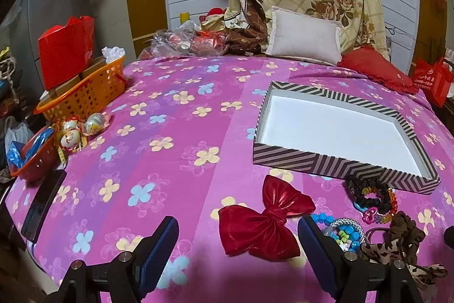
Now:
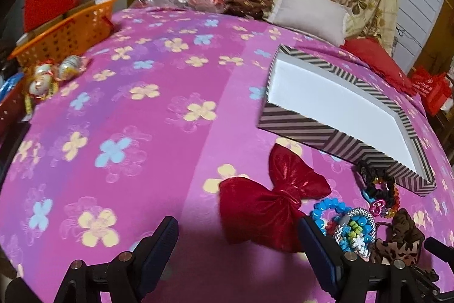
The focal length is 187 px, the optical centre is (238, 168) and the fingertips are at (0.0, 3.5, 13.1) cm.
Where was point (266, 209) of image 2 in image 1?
[257, 228]
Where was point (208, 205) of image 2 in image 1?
[214, 228]
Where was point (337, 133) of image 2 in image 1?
[319, 156]
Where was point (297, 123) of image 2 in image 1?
[283, 154]
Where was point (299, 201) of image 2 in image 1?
[284, 219]
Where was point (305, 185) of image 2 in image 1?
[290, 206]
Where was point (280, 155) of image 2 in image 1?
[269, 185]
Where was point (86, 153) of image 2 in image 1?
[120, 195]
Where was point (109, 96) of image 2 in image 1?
[133, 149]
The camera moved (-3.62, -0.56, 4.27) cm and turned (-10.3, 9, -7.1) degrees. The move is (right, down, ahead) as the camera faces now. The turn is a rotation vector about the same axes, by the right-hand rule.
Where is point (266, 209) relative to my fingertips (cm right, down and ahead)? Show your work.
Match in image 1: (257, 228)
Lens distortion: small
With the camera's turn undone = (257, 228) rotated by (10.3, -9, 7.1) degrees = (222, 193)
Shift in x = 222 − 266 = -44 px
Pixels from centre = 222 − 238 = -16 px
Depth = (focal length × move right − pixels from centre × move ahead) ÷ shift = (187 × (-3.62) − (-16) × 4.27) ÷ (-44) = (-676.94 − (-68.32)) ÷ (-44) = -608.62 ÷ (-44) = 13.8 cm
Right of the camera = (x − centre x) × depth ÷ focal length = (266 − 238) × 13.8 ÷ 187 = 2.1 cm
Down from the camera = (y − centre y) × depth ÷ focal length = (209 − 168) × 13.8 ÷ 187 = 3.0 cm
From the fingertips = (right, down, depth) − fingertips = (2.1, 3.0, 13.8) − (0.0, 3.5, 13.1) = (2.1, -0.5, 0.7) cm
Between the fingers? maybe
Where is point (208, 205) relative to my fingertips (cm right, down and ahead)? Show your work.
Match in image 1: (214, 228)
Lens distortion: small
With the camera's turn undone = (214, 228) rotated by (10.3, -9, 7.1) degrees = (180, 189)
Shift in x = 180 − 208 = -28 px
Pixels from centre = 180 − 238 = -58 px
Depth = (focal length × move right − pixels from centre × move ahead) ÷ shift = (187 × (-3.62) − (-58) × 4.27) ÷ (-28) = (-676.94 − (-247.66)) ÷ (-28) = -429.28 ÷ (-28) = 15.3 cm
Right of the camera = (x − centre x) × depth ÷ focal length = (208 − 238) × 15.3 ÷ 187 = -2.5 cm
Down from the camera = (y − centre y) × depth ÷ focal length = (205 − 168) × 15.3 ÷ 187 = 3.0 cm
From the fingertips = (right, down, depth) − fingertips = (-2.5, 3.0, 15.3) − (0.0, 3.5, 13.1) = (-2.5, -0.5, 2.2) cm
Between the fingers? no
